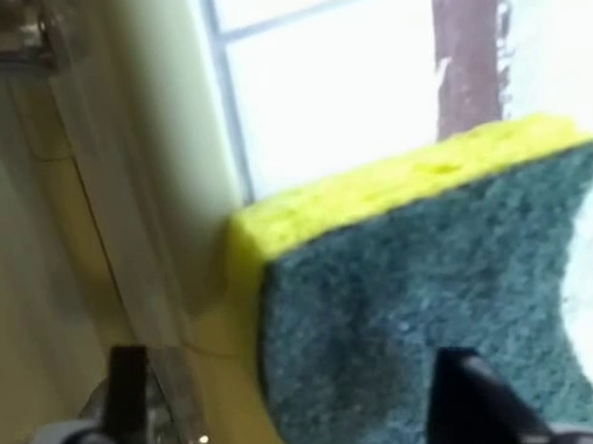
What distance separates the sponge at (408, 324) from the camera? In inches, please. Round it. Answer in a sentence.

From the lens, the sponge at (408, 324) is about 7in away.

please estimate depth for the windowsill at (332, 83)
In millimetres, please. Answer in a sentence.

The windowsill at (332, 83) has a depth from the camera of 173mm.

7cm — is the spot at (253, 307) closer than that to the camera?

no

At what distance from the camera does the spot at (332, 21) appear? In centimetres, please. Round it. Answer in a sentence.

The camera sees the spot at (332, 21) at a depth of 17cm.

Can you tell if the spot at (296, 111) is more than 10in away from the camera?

no

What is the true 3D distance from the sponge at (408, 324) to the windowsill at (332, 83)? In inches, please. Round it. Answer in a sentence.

Between the sponge at (408, 324) and the windowsill at (332, 83), the distance is 2in.

